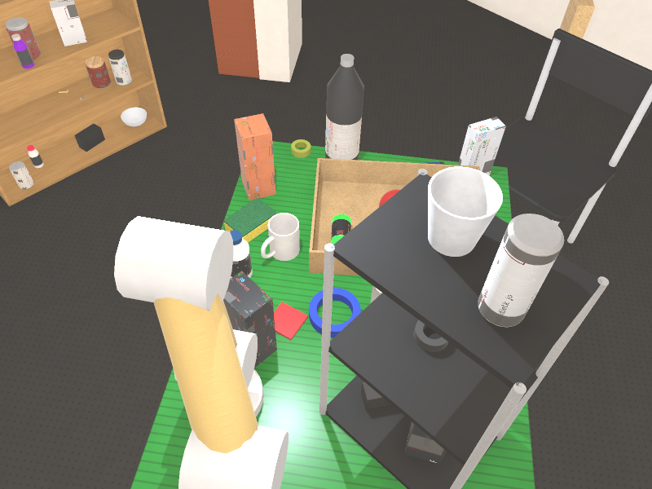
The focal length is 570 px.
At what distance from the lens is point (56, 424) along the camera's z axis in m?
1.968

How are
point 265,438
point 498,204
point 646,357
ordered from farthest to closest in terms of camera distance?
point 646,357, point 265,438, point 498,204

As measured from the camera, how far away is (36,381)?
6.786 ft

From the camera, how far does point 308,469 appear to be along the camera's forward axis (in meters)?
1.006

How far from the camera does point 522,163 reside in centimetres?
218.8

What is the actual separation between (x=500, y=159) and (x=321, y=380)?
4.981ft

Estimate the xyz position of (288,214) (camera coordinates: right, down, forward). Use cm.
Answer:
(-8.5, -6.7, 127.6)

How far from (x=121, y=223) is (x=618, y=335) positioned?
2.139 meters

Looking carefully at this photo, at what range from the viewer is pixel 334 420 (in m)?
1.056

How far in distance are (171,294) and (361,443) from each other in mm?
529

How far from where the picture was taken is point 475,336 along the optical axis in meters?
0.621

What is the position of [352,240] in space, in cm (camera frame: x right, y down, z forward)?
(3.3, -0.5, 70.4)

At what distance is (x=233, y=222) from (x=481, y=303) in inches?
31.62

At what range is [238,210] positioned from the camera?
1347 mm

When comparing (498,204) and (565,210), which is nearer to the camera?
(498,204)

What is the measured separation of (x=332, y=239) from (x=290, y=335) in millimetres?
252

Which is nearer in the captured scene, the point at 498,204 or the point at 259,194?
the point at 498,204

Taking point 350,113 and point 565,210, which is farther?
point 565,210

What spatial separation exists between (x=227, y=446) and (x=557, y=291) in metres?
0.428

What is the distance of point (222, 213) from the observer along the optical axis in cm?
260.9

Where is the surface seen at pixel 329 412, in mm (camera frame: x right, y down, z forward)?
(7, 313, 1061)

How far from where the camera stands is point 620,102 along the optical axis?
2040mm

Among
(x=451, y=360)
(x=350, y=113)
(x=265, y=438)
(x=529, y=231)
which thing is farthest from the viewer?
(x=350, y=113)
